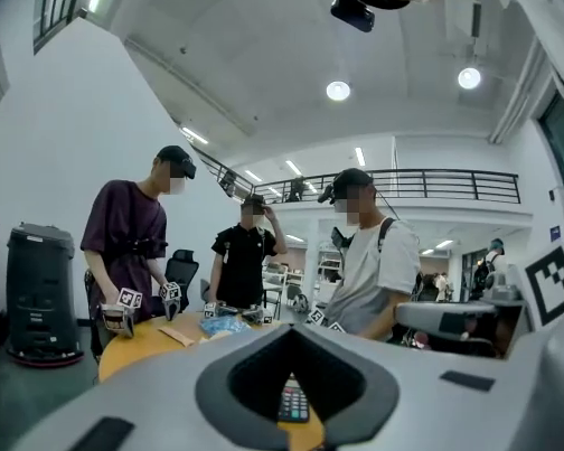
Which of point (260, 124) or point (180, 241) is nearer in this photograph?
point (180, 241)

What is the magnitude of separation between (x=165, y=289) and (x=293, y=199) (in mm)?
4637

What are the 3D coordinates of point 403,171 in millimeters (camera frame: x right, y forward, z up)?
(3035, 3620, 1432)

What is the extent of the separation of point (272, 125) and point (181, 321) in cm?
582.3

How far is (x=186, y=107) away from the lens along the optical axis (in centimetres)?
457.9

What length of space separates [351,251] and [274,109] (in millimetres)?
5319

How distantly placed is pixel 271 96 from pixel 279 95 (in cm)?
22.9

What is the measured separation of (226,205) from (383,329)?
301.4cm

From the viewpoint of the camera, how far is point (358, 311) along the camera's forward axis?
23.66 inches

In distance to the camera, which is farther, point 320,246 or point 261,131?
point 261,131

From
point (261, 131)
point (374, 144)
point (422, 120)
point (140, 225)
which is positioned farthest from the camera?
point (261, 131)

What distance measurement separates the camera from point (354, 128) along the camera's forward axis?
4.332 meters

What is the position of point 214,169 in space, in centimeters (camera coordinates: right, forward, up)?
(-186.6, 446.4, 156.0)

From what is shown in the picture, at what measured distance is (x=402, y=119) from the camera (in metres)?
3.548

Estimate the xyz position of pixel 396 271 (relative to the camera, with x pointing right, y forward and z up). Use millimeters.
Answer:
(428, 534, -166)

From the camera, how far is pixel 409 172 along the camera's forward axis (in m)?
3.589

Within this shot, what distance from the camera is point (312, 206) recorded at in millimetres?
4363

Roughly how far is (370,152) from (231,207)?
476.4cm

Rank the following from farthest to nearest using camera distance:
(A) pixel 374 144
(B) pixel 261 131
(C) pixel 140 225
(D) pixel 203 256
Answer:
(B) pixel 261 131 → (A) pixel 374 144 → (D) pixel 203 256 → (C) pixel 140 225

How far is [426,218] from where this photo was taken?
117.73 inches

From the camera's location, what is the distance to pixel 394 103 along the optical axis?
3.310 meters

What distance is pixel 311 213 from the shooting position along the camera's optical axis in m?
4.414
